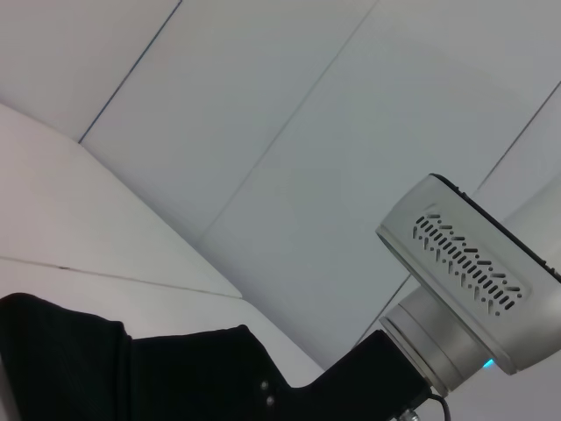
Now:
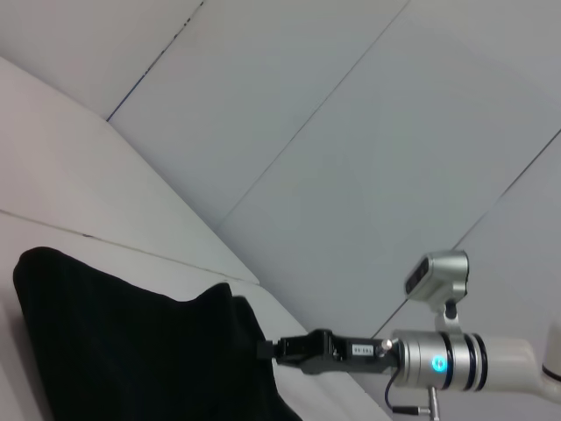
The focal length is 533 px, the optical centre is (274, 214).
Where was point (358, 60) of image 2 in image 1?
[326, 68]
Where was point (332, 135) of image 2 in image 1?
[305, 144]
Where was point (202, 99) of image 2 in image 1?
[173, 116]
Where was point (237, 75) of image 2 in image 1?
[207, 90]
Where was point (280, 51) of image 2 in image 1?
[249, 64]
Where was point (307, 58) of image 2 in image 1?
[275, 69]
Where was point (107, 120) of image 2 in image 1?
[79, 142]
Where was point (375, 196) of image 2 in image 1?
[352, 202]
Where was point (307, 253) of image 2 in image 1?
[288, 263]
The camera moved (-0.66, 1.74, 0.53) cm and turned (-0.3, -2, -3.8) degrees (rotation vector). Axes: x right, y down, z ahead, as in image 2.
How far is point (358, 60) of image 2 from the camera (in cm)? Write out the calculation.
In image 1: (326, 68)
Lens distortion: small
Corrected for the turn = (326, 68) rotated by (0.3, 2, 3.8) degrees = (355, 69)
Disparity in y = 69 − 60 = 9 px, too small to triangulate
Depth by eye ≈ 106.4 cm
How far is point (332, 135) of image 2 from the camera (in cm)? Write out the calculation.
In image 1: (305, 144)
Lens distortion: small
Corrected for the turn = (305, 144) rotated by (0.3, 2, 3.8) degrees = (328, 144)
Disparity in y = 144 − 135 = 9 px, too small to triangulate
Depth by eye ≈ 106.2 cm
